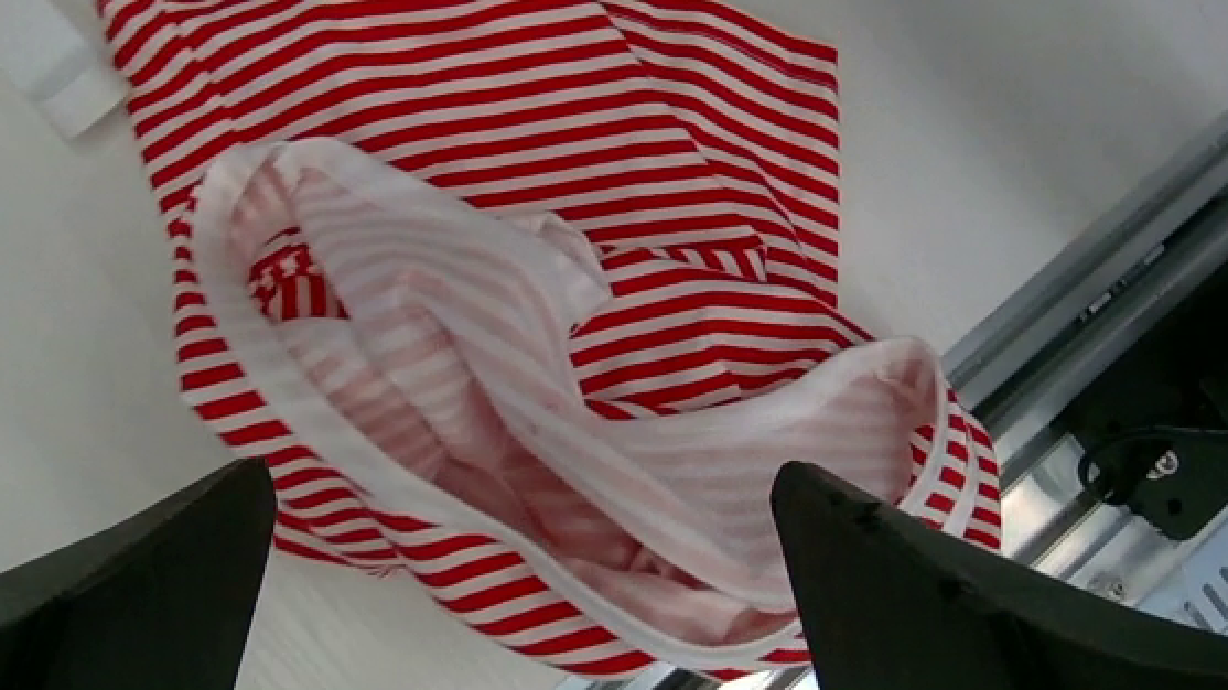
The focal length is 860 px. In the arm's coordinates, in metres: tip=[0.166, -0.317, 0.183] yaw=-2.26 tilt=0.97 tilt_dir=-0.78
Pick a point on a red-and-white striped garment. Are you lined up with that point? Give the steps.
Red-and-white striped garment: at (384, 16)
Where the gripper would land if it went straight down: (490, 480)
Gap right in the image ≈ -0.036 m
Gap up in the image ≈ 0.160 m
Image right, in the arm's axes = (cos(yaw), sin(yaw)) = (cos(-2.26), sin(-2.26)) = (-0.636, -0.772)
Image up, in the arm's axes = (-sin(yaw), cos(yaw)) = (0.772, -0.636)
Move = gap right * image right + gap up * image up = -0.036 * (-0.636, -0.772) + 0.160 * (0.772, -0.636) = (0.146, -0.074) m
New position = tip + move = (0.166, -0.317) + (0.146, -0.074) = (0.312, -0.391) m
Length of the move = sqrt(0.146^2 + (-0.074)^2) = 0.164 m
Lined up (within 0.02 m)? 0.164 >= 0.02, so no
